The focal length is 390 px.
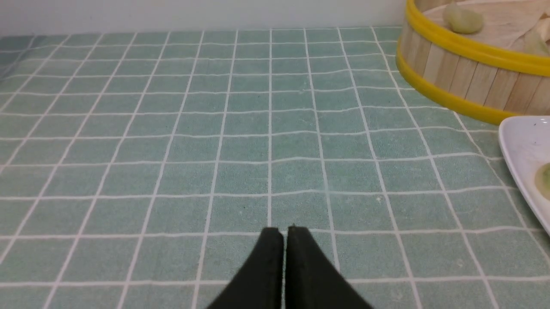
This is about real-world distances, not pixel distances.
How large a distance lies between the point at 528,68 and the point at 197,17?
40.7cm

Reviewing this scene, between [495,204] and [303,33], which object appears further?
[303,33]

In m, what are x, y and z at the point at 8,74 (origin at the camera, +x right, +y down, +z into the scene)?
(-0.321, -0.101, 0.466)

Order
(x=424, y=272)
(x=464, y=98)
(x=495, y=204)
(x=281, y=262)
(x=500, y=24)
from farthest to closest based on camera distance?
(x=500, y=24) > (x=464, y=98) > (x=495, y=204) > (x=424, y=272) > (x=281, y=262)

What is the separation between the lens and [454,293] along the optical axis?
254 mm

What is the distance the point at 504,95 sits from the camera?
366 mm

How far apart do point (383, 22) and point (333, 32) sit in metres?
0.08

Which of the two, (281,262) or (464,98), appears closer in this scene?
(281,262)

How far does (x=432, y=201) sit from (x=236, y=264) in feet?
0.54

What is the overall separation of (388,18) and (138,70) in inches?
13.75

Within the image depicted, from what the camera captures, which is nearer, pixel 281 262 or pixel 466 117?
pixel 281 262

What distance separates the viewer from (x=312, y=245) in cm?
10.2

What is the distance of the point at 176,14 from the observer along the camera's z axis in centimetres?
54.2

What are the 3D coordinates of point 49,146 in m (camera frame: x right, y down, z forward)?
(-0.212, -0.012, 0.364)

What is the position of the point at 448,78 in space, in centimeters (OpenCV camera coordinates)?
(17.2, -8.1, 39.1)

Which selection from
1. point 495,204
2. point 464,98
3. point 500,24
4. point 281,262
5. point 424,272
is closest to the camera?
point 281,262

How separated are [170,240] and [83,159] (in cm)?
13.0

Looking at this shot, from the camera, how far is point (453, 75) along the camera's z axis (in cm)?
38.6

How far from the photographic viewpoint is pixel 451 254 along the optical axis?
27.7cm

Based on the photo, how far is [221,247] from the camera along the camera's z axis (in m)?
0.28

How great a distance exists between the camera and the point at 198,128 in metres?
0.39

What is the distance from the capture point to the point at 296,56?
496 mm

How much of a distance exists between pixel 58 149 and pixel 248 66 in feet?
0.75
